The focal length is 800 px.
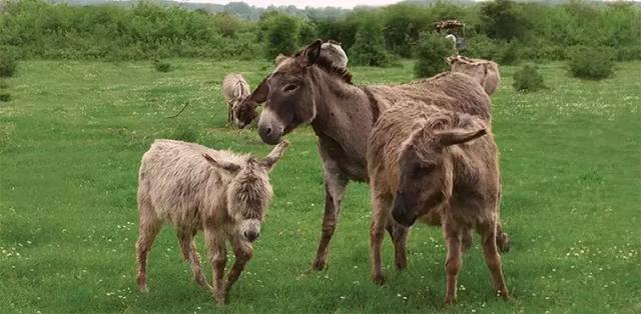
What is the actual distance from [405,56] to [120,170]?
30118mm

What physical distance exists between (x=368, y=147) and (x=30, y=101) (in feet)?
68.6

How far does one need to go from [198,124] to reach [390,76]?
12847mm

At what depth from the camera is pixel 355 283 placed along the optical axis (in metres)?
9.25

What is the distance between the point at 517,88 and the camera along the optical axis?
28438 mm

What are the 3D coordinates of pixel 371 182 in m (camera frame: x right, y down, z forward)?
(0.58, 0.29, 9.18)

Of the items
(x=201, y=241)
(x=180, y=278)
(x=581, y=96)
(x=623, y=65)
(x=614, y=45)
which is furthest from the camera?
(x=614, y=45)

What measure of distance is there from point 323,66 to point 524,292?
3545 millimetres

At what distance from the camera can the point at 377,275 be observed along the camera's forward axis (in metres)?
9.33

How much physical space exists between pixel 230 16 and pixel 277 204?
56098 mm

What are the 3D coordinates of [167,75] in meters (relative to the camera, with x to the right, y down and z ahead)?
(-7.19, -3.84, 37.53)

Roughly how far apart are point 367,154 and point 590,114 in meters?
15.3

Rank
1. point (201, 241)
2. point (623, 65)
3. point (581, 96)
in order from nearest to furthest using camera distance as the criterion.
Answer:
point (201, 241)
point (581, 96)
point (623, 65)

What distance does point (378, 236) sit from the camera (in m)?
9.27

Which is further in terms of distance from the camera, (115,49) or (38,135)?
(115,49)

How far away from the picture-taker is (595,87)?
2936cm

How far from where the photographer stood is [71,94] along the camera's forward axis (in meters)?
29.6

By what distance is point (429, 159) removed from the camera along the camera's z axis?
7316 mm

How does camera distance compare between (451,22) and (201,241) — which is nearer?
(201,241)

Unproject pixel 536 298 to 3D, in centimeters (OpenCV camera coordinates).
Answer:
(235, 154, 869)

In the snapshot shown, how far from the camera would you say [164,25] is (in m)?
55.2

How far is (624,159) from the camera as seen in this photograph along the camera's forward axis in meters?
17.3
